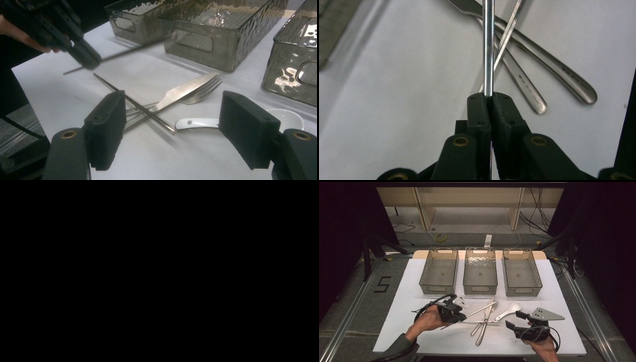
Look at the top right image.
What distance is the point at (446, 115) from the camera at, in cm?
Somewhere near 17.0 cm.
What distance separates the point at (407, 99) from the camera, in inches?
Depth: 6.8 in.
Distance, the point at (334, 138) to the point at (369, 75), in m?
The distance is about 0.060 m.
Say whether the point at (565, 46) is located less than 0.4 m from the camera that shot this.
Yes
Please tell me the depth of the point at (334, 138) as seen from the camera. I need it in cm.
16.2 cm, roughly.
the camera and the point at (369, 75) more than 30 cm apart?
No
